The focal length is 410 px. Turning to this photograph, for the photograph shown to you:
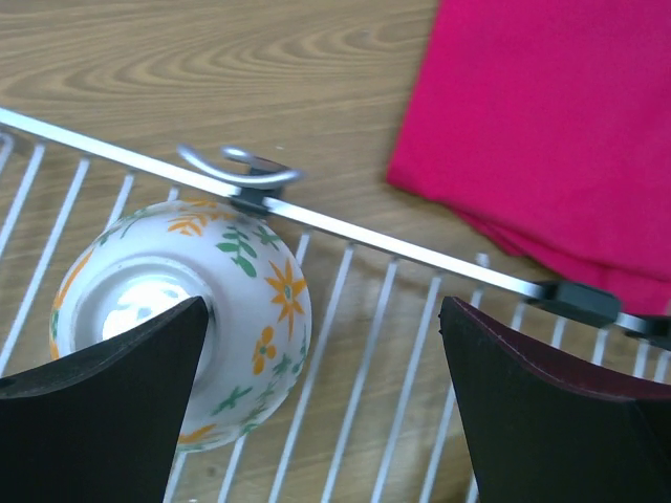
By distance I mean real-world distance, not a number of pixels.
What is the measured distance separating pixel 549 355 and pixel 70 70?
0.306m

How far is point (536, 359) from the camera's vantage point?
8.6 centimetres

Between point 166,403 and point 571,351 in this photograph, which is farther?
point 571,351

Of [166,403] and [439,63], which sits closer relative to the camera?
[166,403]

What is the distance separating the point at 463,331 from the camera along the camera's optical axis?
0.120 meters

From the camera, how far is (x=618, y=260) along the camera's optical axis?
0.826 ft

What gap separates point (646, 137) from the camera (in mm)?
265

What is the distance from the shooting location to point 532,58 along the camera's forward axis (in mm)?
259

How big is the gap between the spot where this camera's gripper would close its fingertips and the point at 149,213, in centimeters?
8.2

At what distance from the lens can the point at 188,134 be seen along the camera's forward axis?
258mm

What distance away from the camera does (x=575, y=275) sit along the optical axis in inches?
10.12

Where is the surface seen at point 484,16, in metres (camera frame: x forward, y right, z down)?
(0.260, 0.094, -0.152)

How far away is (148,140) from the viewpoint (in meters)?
0.255

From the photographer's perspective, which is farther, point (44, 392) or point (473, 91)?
point (473, 91)

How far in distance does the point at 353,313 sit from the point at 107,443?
0.174 meters

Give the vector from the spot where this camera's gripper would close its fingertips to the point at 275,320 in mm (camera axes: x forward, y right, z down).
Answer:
(14, -19, 7)

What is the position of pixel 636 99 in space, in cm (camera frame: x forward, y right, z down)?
(26.6, 19.5, -10.1)

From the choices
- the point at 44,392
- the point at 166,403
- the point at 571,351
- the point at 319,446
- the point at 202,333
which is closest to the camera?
the point at 44,392

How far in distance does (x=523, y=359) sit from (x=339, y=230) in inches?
4.50

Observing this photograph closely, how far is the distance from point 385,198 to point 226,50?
14.2 centimetres

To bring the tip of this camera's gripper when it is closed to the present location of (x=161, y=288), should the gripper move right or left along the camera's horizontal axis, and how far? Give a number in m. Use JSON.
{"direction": "left", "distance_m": 0.056}

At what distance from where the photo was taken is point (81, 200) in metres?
0.247

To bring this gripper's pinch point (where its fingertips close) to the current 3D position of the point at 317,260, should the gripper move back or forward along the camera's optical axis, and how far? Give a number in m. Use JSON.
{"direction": "forward", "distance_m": 0.105}

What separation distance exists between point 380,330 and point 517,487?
0.549 ft

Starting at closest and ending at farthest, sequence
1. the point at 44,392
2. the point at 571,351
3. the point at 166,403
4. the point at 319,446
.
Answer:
the point at 44,392, the point at 166,403, the point at 319,446, the point at 571,351

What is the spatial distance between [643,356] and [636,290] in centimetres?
4.4

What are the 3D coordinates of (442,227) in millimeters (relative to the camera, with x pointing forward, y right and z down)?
(263, 67, -17)
